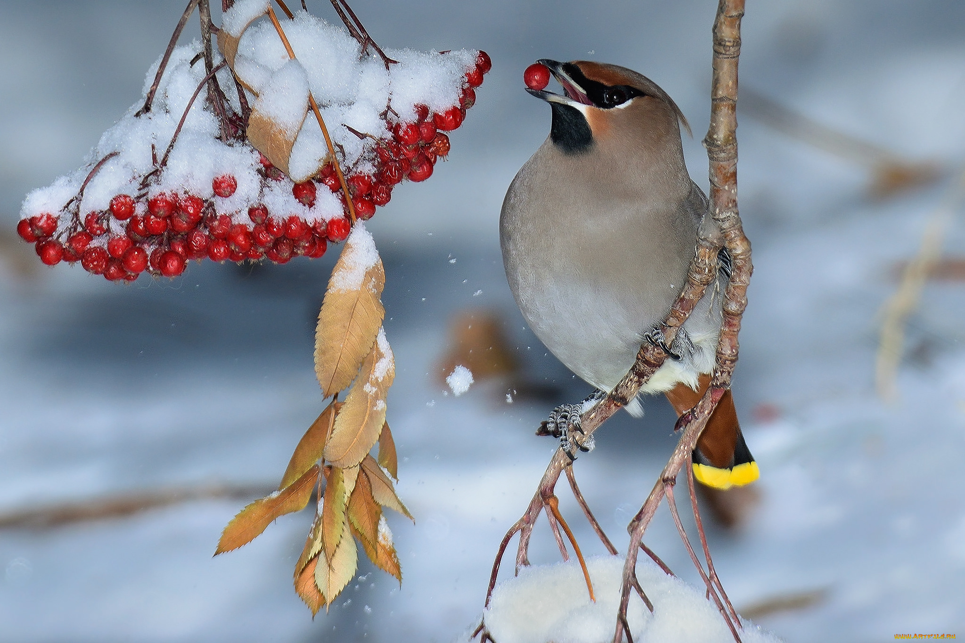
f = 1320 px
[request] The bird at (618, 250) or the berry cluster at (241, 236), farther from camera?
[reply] The bird, by depth.
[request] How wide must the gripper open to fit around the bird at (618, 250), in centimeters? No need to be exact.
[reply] Around 9 centimeters, I'd say.
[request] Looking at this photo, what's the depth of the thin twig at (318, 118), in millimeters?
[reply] It's roughly 425 millimeters from the lens.
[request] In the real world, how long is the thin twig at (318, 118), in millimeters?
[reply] I make the thin twig at (318, 118) about 76 millimeters.
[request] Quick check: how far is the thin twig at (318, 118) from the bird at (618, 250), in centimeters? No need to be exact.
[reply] Close to 16 centimeters.
